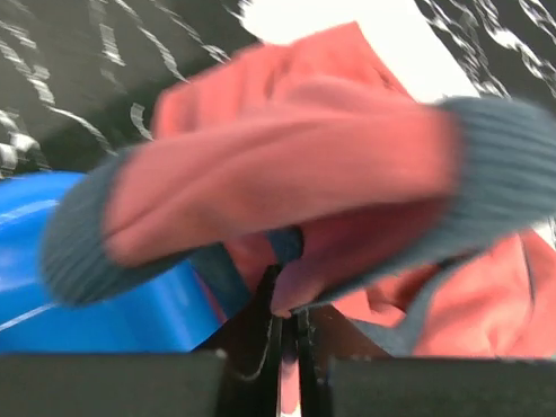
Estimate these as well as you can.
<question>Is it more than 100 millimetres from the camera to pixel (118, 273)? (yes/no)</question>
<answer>no</answer>
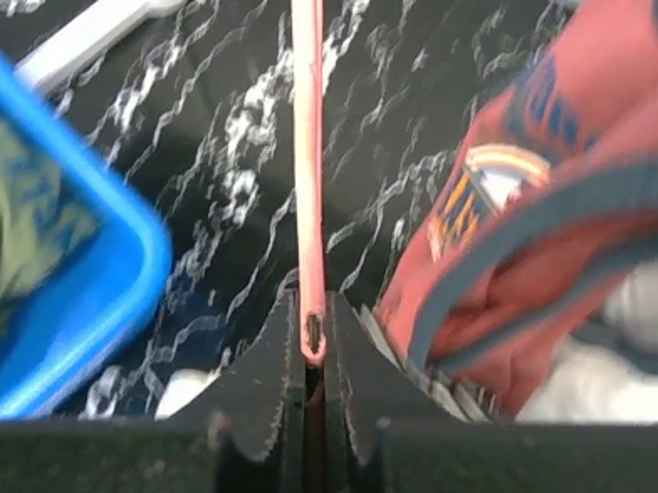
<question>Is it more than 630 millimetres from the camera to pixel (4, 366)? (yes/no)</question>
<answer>no</answer>
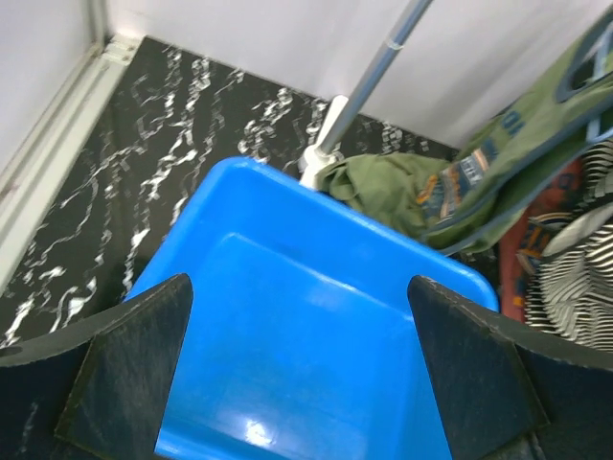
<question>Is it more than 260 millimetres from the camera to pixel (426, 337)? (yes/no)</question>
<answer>no</answer>
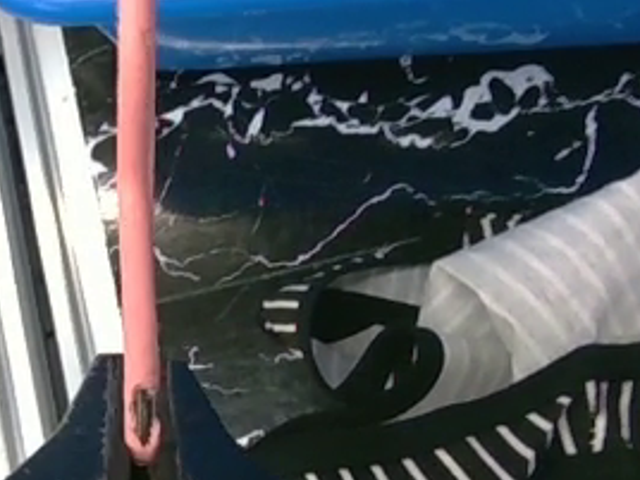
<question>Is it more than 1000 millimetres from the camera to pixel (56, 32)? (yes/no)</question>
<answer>no</answer>
